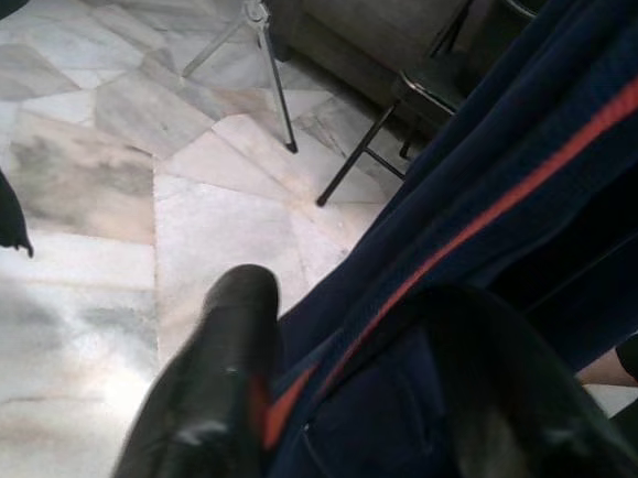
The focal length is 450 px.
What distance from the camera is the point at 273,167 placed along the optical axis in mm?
1205

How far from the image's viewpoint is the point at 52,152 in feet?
3.270

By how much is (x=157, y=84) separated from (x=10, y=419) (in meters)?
0.942

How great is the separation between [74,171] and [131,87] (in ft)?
1.201

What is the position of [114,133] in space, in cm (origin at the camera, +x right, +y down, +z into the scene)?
(-50.7, -26.0, 109.0)

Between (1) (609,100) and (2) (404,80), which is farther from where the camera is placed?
(2) (404,80)

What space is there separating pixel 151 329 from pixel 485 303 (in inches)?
32.63

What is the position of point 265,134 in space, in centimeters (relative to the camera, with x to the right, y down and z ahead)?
(-15.6, -29.9, 127.7)

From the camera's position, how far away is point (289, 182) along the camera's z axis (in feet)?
3.908

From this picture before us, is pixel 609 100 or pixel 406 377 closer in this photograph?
pixel 609 100

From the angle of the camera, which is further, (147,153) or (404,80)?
(147,153)

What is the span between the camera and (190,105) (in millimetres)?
1253

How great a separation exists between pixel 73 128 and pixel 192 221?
1.289ft

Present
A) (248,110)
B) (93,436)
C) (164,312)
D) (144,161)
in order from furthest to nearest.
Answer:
(248,110), (144,161), (164,312), (93,436)

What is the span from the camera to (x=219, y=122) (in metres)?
1.245

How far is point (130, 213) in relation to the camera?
3.135ft

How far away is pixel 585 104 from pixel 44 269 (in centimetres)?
94.1

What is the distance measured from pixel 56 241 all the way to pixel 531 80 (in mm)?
966

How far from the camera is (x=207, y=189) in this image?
1067mm

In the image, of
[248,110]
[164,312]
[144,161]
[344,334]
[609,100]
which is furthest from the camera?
[248,110]

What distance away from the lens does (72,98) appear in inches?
44.49

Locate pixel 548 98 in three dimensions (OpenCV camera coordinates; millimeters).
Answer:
(34, -21, 67)

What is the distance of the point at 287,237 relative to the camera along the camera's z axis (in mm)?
1070
